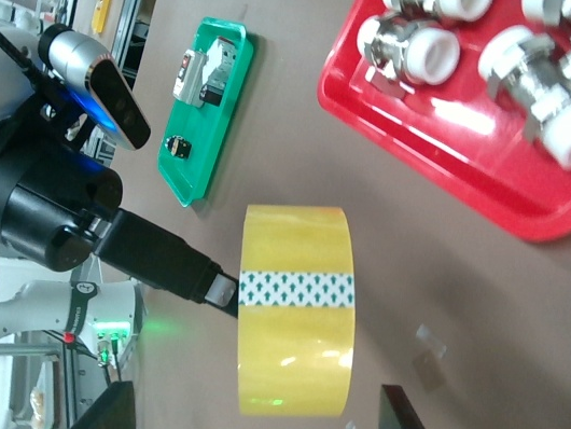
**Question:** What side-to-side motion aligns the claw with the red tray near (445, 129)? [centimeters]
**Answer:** 15.0 to the right

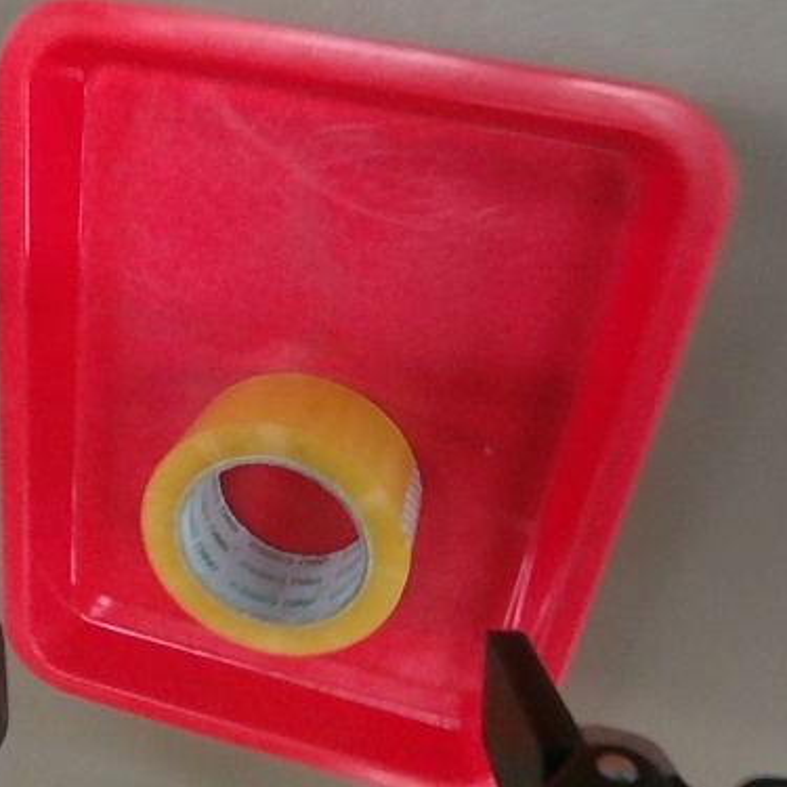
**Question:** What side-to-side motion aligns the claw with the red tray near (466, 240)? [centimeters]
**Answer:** 7.4 to the right

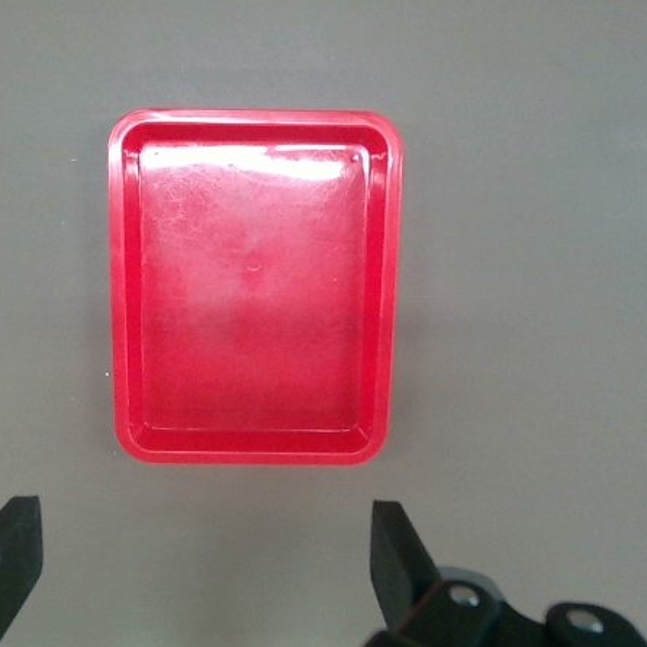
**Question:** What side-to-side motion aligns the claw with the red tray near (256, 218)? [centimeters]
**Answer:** 2.1 to the right

